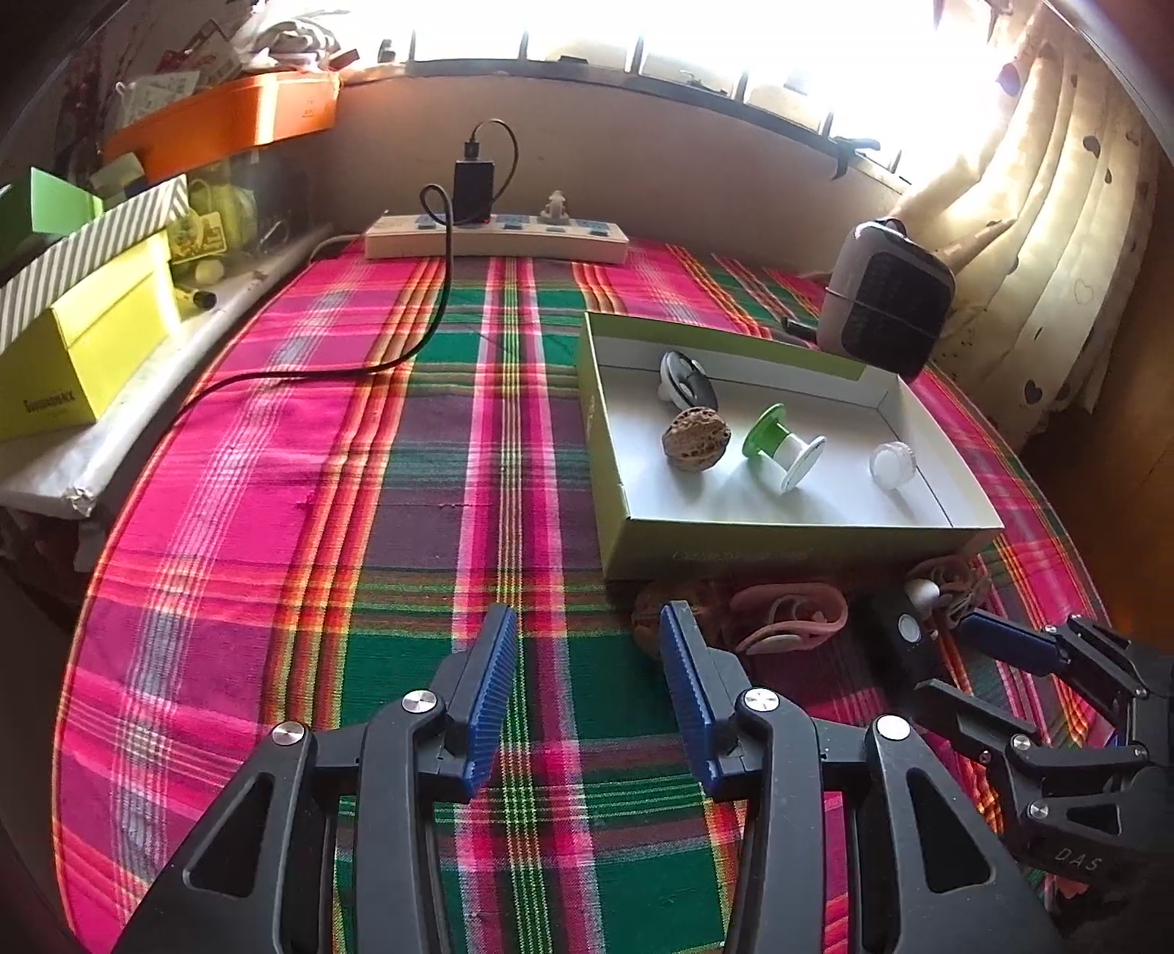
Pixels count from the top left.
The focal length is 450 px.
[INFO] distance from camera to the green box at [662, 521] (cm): 13.8
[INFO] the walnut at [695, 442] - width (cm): 3.0
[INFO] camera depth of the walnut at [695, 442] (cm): 19.1
